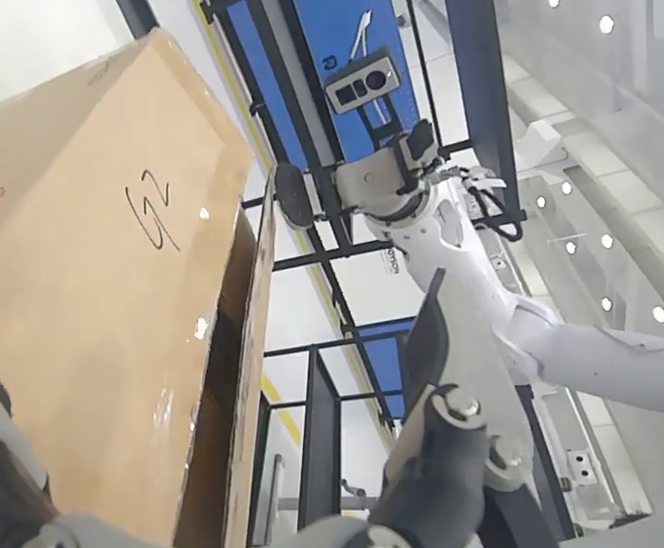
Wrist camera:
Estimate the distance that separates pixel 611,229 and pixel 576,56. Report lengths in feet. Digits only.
6.7
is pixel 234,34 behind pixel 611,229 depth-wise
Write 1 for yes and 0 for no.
0
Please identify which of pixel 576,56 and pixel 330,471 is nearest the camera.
pixel 330,471
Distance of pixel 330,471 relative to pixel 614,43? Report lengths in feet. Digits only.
18.3
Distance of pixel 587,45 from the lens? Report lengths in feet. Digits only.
18.3
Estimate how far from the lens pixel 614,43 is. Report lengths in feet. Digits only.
17.3
